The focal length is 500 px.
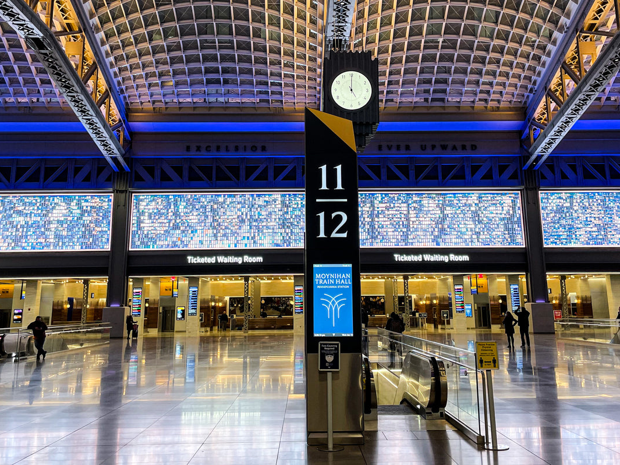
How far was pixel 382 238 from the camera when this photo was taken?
33440 millimetres

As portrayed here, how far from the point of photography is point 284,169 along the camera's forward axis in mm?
33994

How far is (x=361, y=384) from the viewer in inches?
266

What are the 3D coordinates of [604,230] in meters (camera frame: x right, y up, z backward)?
(19.49, 0.11, -32.91)

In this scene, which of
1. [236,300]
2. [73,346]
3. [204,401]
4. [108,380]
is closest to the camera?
[204,401]

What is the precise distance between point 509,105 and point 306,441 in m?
31.7

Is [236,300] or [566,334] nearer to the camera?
[566,334]

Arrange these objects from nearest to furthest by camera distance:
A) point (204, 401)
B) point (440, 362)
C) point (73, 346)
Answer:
1. point (440, 362)
2. point (204, 401)
3. point (73, 346)

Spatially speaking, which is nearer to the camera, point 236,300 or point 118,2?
point 118,2

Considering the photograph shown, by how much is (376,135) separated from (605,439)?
93.5ft

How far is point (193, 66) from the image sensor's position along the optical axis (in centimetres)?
2928

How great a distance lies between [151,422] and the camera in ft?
24.4

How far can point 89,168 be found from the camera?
33379 mm

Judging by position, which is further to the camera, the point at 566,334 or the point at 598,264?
the point at 598,264

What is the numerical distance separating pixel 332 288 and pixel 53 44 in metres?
19.5

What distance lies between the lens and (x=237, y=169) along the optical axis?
34.3m

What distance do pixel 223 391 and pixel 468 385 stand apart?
5.34 metres

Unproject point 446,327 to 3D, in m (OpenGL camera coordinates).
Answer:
(9.52, -6.63, -34.91)

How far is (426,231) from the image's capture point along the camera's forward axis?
3350cm

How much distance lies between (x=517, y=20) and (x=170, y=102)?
21258 millimetres

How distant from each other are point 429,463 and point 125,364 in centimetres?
1300

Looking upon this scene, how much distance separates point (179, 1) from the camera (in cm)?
2615

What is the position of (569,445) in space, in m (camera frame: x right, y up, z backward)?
(3.07, -2.52, -5.89)
